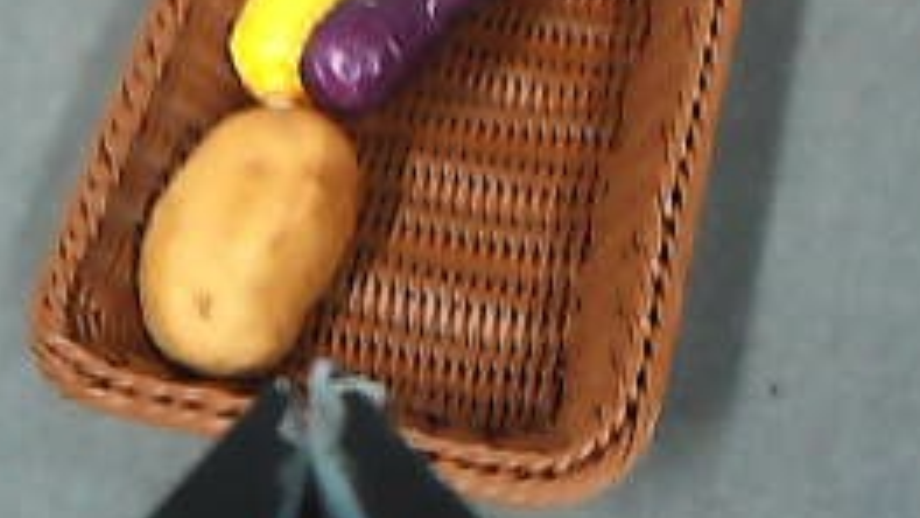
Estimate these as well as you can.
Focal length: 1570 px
Where should a highlight box go to cover the tan potato located at (x=250, y=232), left or right? Answer: left
Once the photo is flipped top to bottom, which side of the frame holds the tan potato located at (x=250, y=232), right or left? Answer: left
